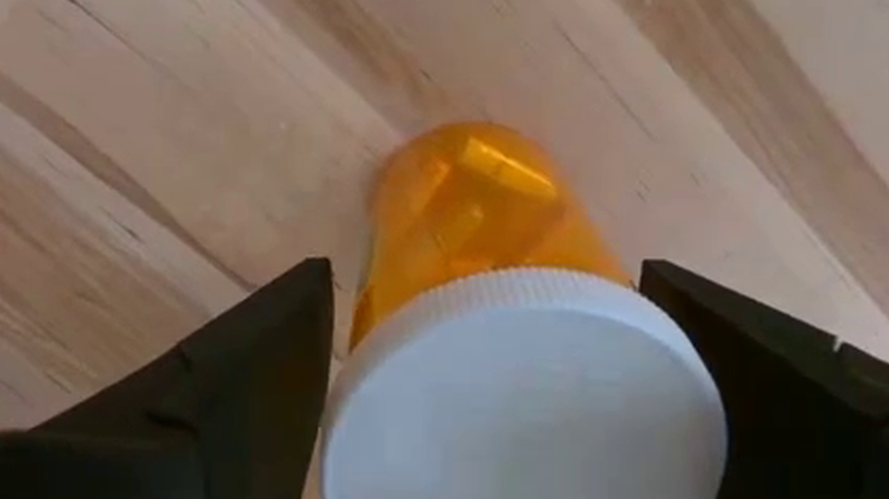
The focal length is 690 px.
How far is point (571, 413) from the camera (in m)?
0.070
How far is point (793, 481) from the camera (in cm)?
6.9
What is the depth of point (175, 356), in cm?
7.2
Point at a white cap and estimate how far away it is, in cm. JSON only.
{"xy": [525, 409], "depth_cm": 6.9}
